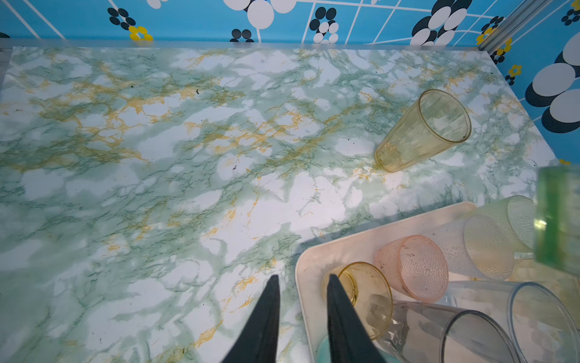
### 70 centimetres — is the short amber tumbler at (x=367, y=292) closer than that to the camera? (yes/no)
Yes.

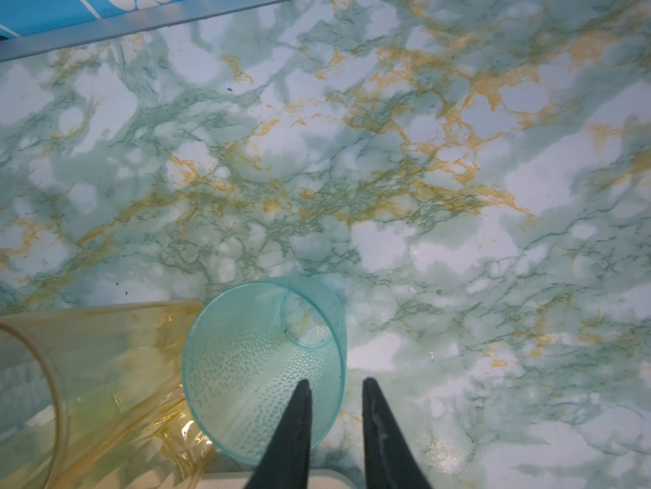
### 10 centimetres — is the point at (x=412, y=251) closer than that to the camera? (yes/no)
No.

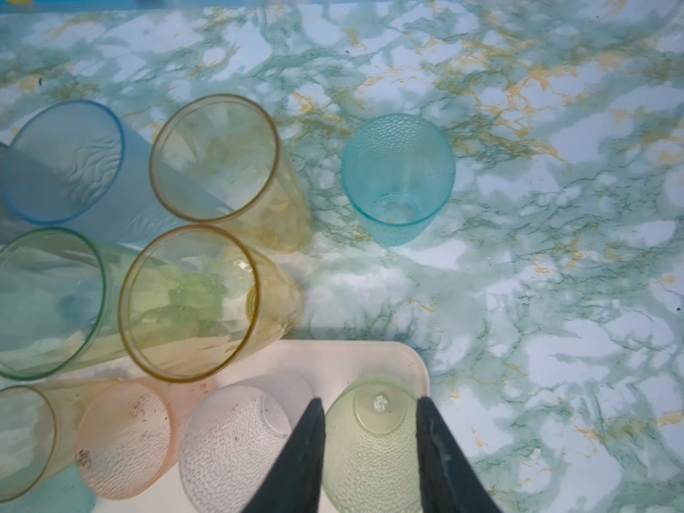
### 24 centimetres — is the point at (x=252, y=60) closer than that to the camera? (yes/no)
No.

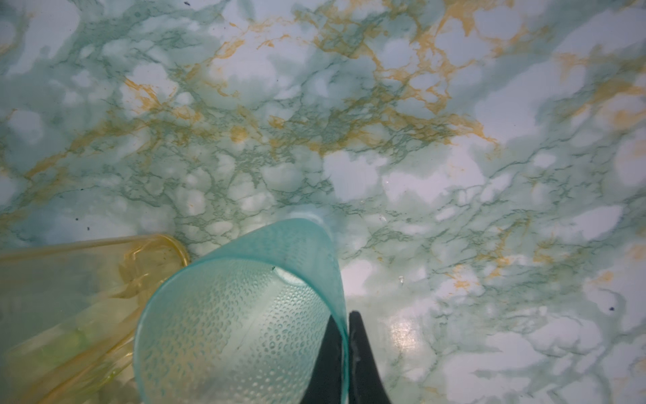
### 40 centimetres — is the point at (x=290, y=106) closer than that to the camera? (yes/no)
Yes.

